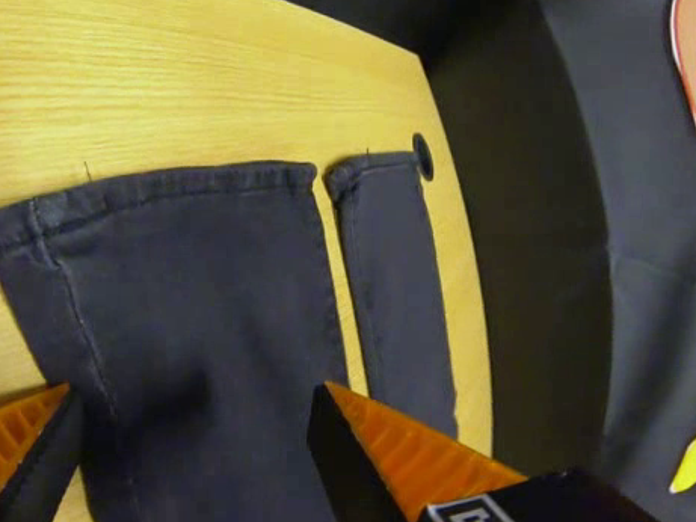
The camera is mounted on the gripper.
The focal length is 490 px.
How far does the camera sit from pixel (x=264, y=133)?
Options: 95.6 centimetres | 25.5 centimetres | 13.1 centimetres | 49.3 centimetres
25.5 centimetres
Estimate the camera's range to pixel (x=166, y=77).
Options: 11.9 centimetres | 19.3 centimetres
19.3 centimetres
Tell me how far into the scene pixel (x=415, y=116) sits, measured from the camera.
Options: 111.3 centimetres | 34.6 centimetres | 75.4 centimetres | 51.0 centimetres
51.0 centimetres
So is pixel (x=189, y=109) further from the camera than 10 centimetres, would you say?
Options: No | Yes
Yes
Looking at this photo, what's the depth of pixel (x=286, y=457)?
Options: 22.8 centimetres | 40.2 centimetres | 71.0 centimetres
22.8 centimetres
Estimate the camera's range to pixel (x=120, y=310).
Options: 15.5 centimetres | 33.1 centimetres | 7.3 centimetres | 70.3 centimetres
15.5 centimetres
